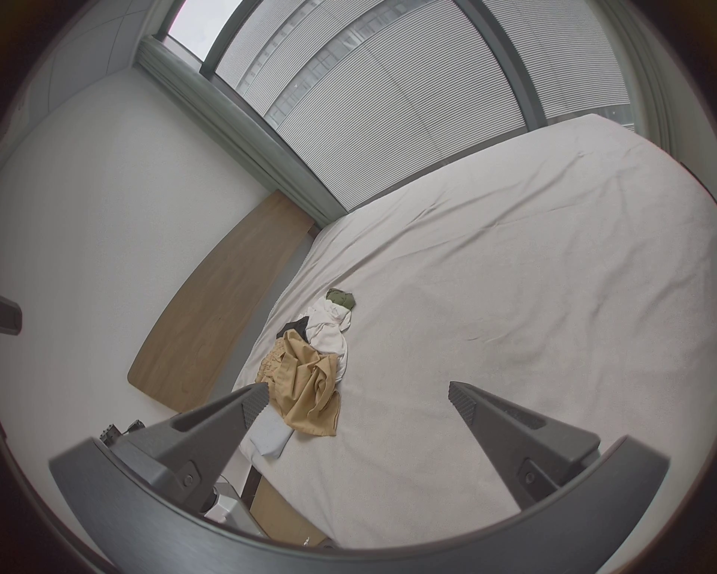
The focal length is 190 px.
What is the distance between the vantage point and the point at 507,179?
498 millimetres

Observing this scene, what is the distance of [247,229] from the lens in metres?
1.09

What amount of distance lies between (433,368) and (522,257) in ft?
1.00

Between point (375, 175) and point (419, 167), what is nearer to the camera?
point (419, 167)

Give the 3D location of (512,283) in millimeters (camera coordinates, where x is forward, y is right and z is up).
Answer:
(324, 312, 9)

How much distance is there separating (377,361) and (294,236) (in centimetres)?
114.5

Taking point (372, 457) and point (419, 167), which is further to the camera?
point (419, 167)

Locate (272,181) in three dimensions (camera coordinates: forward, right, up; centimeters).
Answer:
(124.6, -62.6, 78.4)

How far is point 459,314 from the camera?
1.213 ft

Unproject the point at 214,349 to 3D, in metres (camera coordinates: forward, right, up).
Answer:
(0.806, -0.708, -0.307)

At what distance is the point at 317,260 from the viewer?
1.11 metres

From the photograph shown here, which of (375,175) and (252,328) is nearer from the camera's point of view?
(252,328)

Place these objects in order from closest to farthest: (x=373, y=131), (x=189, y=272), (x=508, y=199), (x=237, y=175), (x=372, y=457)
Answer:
(x=372, y=457) < (x=508, y=199) < (x=189, y=272) < (x=373, y=131) < (x=237, y=175)

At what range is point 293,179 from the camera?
118.1cm

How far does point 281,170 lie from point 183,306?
101.9 centimetres

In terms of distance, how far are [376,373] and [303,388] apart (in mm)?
183

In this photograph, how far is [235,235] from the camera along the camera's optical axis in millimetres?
1023

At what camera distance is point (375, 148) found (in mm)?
1061

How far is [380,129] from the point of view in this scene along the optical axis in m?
0.97

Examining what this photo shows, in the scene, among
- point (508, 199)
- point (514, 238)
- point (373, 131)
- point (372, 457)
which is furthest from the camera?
point (373, 131)

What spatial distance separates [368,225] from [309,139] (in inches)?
31.62

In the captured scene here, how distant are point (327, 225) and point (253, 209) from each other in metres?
0.57

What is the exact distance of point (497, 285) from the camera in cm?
34.4
